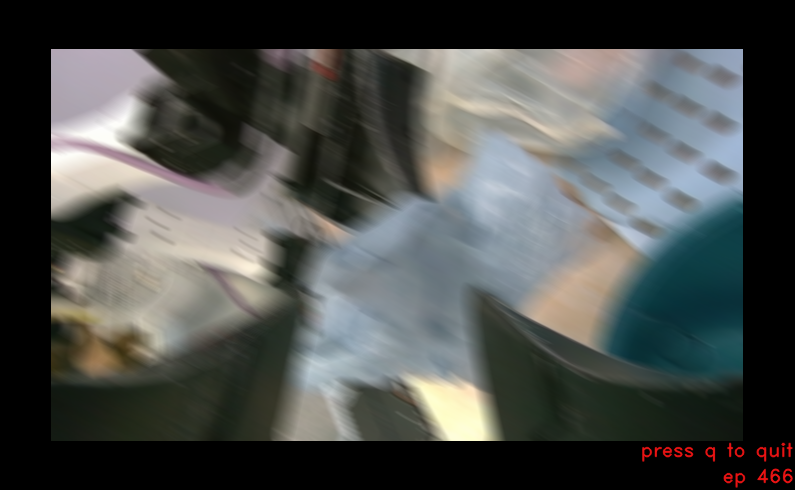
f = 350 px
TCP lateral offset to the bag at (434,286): 2.1 centimetres right.
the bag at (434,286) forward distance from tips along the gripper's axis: 1.0 centimetres.
